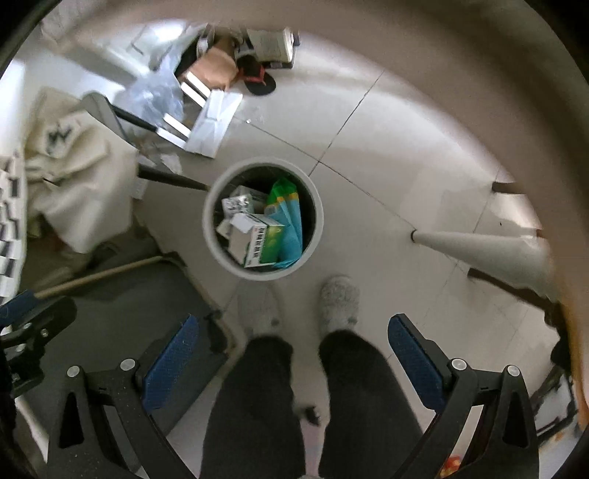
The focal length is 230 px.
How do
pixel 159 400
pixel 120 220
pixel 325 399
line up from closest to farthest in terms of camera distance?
pixel 159 400 < pixel 120 220 < pixel 325 399

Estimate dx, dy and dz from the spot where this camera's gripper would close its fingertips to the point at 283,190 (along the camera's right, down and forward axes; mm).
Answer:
(-19, -160, 324)

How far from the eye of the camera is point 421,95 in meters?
0.58

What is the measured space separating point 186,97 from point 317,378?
3.735 feet

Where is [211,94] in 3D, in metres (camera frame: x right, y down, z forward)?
(-0.293, -0.568, 0.647)

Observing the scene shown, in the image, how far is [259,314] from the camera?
29.19 inches

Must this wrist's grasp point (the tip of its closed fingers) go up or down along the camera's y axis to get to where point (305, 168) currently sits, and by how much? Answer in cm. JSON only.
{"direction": "up", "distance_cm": 29.1}

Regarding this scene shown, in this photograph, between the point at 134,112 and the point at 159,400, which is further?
the point at 134,112

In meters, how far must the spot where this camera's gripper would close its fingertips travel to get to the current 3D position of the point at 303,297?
0.60

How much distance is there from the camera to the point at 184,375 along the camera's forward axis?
0.49m

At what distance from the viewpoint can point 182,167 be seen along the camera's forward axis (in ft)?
2.37

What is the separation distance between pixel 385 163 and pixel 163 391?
74.2 cm

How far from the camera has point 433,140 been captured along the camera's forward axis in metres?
0.60

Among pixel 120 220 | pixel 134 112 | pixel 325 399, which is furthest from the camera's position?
pixel 325 399

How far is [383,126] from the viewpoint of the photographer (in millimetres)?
618

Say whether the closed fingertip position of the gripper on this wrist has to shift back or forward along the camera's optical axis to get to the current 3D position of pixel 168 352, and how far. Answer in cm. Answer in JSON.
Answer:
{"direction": "back", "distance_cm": 4.9}

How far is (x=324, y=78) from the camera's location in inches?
24.35

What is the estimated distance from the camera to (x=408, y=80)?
57.5 cm

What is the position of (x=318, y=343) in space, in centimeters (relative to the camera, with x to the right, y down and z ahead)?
(9.1, 31.5, 72.7)

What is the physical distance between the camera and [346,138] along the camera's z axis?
641mm

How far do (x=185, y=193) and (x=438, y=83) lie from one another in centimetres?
106.1

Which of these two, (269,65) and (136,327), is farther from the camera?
(269,65)

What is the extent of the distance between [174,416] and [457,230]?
3.261 feet

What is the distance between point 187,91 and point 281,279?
2.340 feet

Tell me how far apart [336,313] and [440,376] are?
620 millimetres

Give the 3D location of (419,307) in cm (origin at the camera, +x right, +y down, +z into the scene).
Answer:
(43.5, 19.4, 67.0)

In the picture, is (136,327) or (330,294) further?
(330,294)
